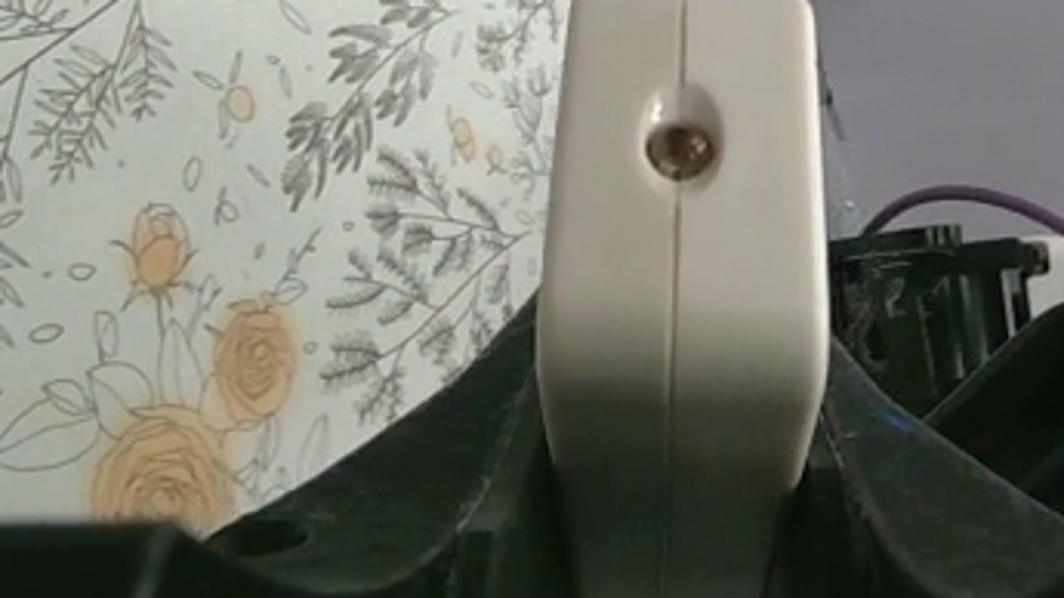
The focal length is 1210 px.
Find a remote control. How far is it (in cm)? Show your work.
Position in the image: (680, 251)
Opposite edges: (538, 376), (824, 376)
Size in the image = 824 - 538 = 286 px
Real size ≈ 1.9 cm
Depth = focal length · real size / size in the image = 1210 · 1.9 / 286 = 8.0 cm
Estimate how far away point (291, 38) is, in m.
0.324
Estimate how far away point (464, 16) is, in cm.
40.5
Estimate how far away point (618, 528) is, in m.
0.098
